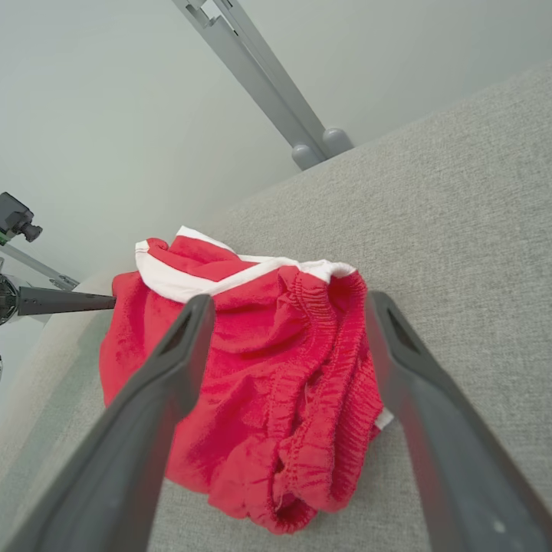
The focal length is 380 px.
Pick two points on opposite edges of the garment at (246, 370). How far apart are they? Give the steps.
Physical size ≈ 12.7 cm
Opposite edges: (216, 506), (272, 257)
Size in pixels = √((272 - 216)² + (506 - 257)²) = 255 px
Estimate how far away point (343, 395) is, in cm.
15.8
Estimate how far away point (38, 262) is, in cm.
123.4
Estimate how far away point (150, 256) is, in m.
0.35
